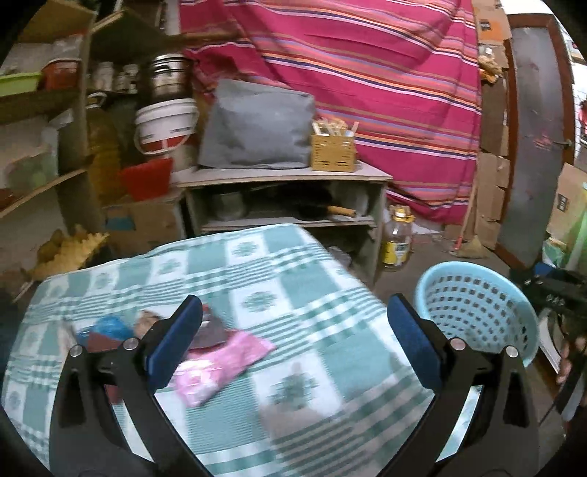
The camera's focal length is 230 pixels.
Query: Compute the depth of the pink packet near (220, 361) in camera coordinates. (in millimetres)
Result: Looks like 202 mm.
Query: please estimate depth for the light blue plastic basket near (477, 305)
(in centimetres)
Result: Estimated at 33.3 cm.
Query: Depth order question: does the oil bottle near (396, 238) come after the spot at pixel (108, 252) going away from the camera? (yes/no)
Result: yes
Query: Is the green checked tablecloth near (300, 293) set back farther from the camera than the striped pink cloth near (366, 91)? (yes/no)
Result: no
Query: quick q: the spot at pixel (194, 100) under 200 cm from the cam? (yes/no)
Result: yes
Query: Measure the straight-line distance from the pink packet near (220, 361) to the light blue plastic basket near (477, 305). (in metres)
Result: 0.471 m or so.
